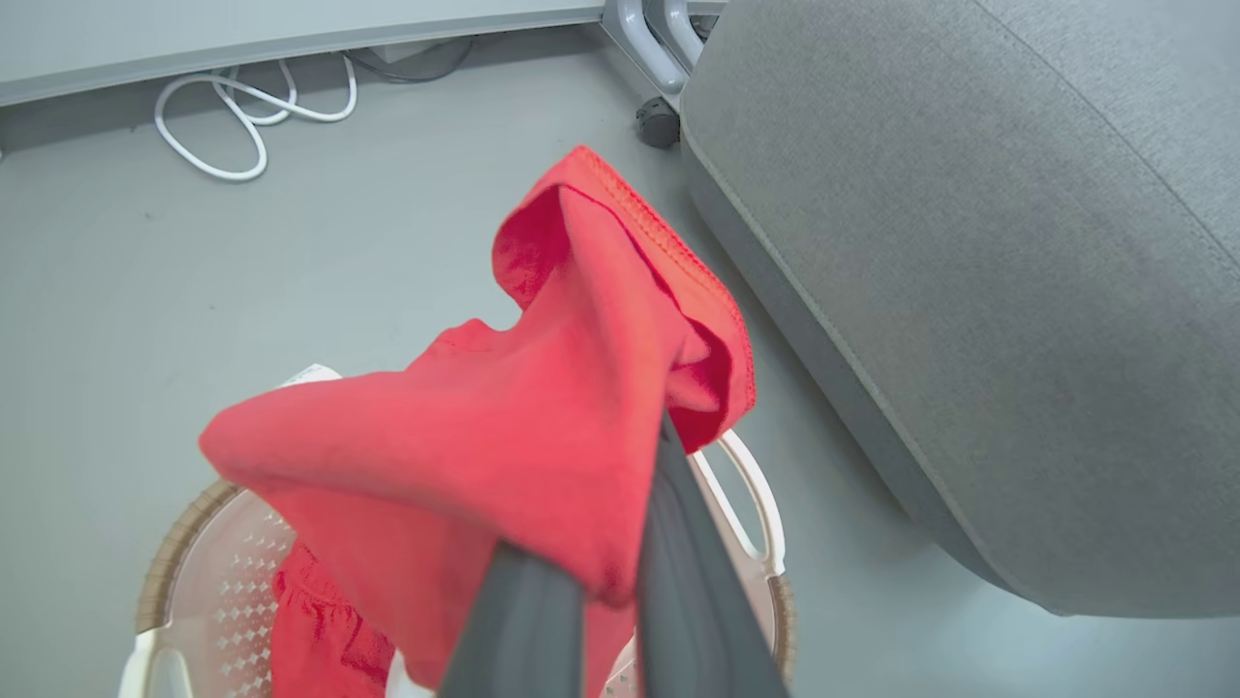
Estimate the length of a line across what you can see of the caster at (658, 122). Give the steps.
Physical size ≈ 6.3 cm
Endpoints: (658, 98), (658, 148)
Apparent size = 148 - 98 = 50 px
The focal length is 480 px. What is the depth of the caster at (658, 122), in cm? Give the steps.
Depth = focal length × physical size / apparent size = 480 × 6.3 / 50 = 60.5 cm
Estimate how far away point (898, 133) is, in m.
0.312
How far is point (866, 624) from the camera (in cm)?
42.8
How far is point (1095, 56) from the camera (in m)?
0.254
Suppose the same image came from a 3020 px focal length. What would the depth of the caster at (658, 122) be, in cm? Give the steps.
Depth = focal length × physical size / apparent size = 3020 × 6.3 / 50 = 380.5 cm
